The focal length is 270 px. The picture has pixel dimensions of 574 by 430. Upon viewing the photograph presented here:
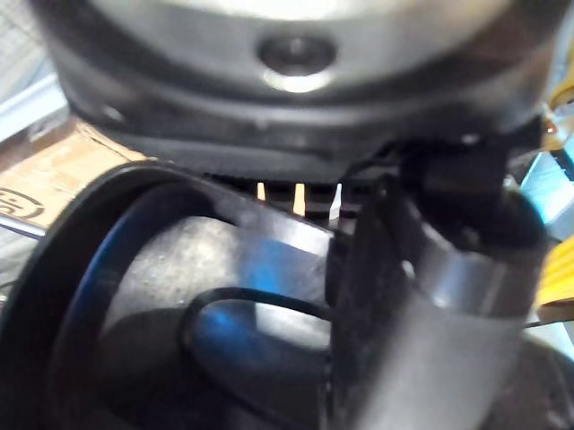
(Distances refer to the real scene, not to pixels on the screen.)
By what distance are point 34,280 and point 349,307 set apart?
102 mm

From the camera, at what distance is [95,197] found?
9.0 centimetres

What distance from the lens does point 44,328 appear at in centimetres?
9.4

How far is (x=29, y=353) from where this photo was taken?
3.53 inches

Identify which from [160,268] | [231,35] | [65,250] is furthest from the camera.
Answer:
[160,268]

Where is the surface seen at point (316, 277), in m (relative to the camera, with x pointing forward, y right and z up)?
(0.135, 0.009, -0.024)

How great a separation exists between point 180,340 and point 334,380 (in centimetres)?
9.6

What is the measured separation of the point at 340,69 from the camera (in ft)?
0.14

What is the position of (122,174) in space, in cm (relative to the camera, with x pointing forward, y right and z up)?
(8.9, -5.9, 1.9)

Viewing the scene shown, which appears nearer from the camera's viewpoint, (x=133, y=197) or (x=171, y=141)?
(x=171, y=141)

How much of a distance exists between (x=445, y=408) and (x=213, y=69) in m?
0.07

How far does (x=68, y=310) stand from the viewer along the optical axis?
0.332 ft

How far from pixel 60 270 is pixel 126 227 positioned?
25 millimetres

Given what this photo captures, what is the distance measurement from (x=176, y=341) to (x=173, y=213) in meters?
0.07

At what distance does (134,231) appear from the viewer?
0.11 m

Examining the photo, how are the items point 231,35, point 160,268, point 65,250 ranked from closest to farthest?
point 231,35, point 65,250, point 160,268

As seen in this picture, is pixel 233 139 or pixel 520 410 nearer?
pixel 233 139

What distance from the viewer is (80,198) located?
8.8cm

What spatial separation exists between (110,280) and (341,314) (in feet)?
0.33

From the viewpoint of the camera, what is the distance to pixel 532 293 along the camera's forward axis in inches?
1.66

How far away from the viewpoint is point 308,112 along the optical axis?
0.05m

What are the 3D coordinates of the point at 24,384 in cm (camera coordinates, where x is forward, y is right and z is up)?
(8.7, -9.3, -5.2)
